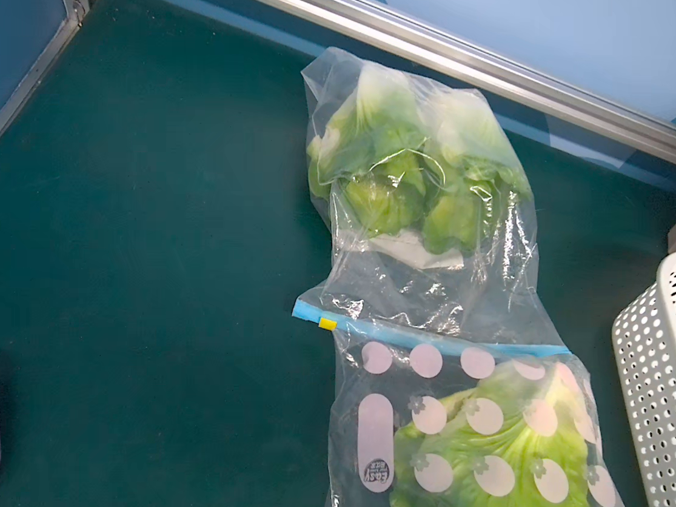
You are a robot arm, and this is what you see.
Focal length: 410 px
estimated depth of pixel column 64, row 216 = 13.4 inches
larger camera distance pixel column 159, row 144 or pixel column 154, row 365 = Pixel column 159, row 144
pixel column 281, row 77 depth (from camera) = 20.1 inches
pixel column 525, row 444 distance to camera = 10.5 inches
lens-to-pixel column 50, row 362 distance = 10.9 inches
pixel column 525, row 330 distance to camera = 14.1 inches
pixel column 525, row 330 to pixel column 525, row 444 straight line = 4.5 inches
